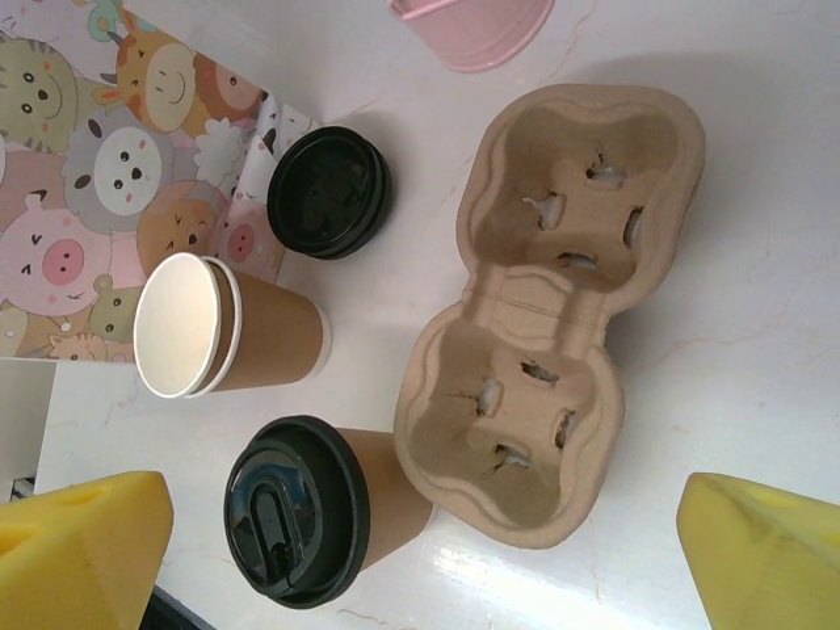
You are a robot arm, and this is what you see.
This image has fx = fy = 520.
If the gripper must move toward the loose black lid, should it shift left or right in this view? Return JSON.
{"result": "left"}
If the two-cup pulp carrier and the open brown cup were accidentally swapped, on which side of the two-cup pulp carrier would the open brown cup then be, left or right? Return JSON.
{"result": "right"}
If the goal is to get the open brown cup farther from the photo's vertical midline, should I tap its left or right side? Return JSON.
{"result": "right"}
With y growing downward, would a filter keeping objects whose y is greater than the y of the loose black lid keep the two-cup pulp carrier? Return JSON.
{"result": "yes"}
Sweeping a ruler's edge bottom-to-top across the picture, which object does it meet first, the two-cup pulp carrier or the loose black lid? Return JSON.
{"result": "the two-cup pulp carrier"}
